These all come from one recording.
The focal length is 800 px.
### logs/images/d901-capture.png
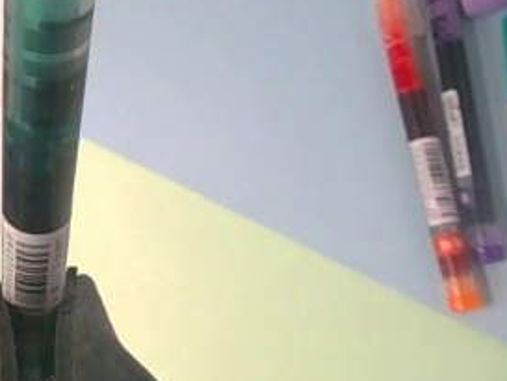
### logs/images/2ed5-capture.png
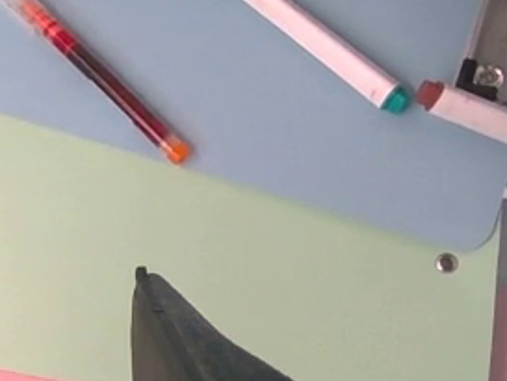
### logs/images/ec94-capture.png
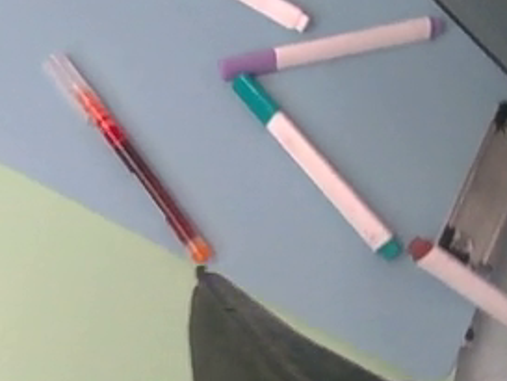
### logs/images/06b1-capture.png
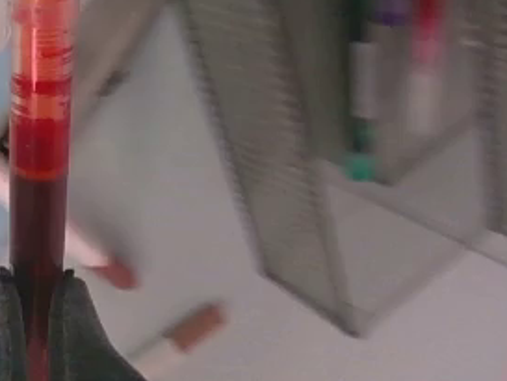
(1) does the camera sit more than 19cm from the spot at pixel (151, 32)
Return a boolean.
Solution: true
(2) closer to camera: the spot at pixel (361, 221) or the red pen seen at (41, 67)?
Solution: red pen seen at (41, 67)
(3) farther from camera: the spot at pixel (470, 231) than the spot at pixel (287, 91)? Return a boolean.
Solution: true
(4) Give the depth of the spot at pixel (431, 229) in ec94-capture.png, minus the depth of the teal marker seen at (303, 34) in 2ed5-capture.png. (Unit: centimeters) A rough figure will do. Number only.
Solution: 8
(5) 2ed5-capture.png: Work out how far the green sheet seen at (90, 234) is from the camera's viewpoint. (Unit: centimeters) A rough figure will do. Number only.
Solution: 36
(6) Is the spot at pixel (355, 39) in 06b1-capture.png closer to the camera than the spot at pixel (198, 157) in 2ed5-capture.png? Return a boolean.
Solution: true
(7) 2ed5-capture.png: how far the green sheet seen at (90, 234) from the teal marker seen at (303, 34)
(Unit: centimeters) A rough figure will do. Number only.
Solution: 13
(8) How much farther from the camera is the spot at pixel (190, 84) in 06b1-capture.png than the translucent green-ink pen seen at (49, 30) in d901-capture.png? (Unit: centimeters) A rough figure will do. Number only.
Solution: 26
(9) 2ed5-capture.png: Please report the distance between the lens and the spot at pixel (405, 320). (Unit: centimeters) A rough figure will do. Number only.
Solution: 35
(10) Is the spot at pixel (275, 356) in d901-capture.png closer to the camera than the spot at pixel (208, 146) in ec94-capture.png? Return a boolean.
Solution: true
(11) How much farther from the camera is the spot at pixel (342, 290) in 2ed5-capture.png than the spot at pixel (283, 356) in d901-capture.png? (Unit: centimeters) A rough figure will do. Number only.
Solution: 5
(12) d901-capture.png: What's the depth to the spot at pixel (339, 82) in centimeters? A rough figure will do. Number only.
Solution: 31
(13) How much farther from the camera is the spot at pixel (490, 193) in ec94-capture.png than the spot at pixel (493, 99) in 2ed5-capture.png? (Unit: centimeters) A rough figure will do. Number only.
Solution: 10
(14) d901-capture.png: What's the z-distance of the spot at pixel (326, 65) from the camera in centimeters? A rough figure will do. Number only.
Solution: 31
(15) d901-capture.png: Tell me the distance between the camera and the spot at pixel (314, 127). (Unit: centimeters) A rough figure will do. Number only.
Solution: 31
